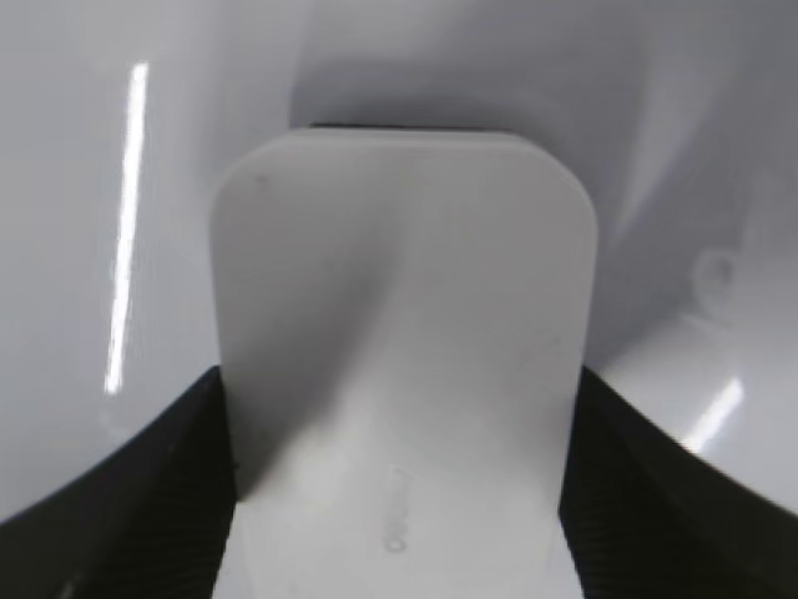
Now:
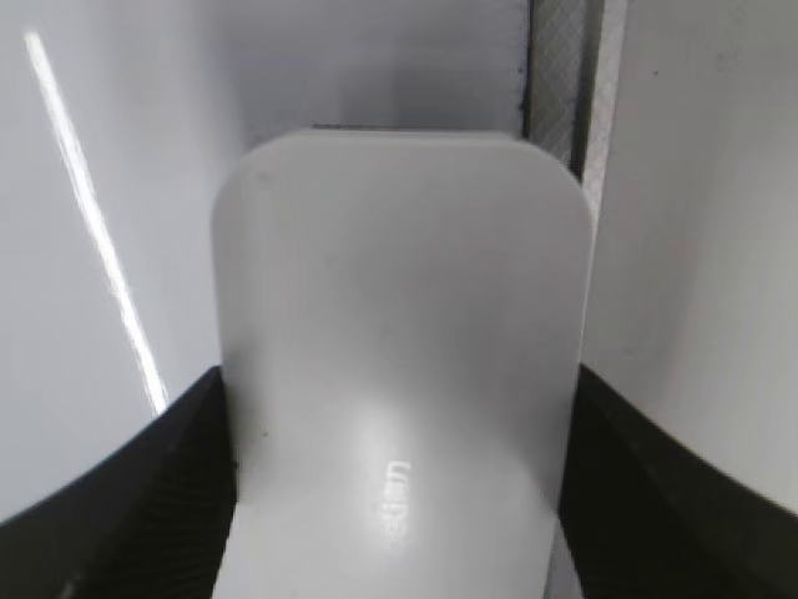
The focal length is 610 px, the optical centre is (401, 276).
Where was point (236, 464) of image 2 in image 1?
on the gripper
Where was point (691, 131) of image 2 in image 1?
out of view
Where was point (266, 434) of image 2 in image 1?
moved
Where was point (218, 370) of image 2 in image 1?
on the gripper
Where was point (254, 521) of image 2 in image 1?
moved
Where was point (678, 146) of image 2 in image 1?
out of view
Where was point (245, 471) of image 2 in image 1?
moved
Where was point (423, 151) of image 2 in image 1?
moved
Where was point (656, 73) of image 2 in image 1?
out of view
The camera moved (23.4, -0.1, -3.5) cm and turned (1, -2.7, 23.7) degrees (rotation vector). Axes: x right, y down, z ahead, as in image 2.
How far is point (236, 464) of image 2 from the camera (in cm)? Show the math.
Match in image 1: it moves with the camera, so can't triangulate
Depth ~ 10.9 cm
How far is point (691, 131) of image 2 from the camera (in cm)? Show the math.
Match in image 1: out of view, so can't triangulate
Depth ~ 15.2 cm
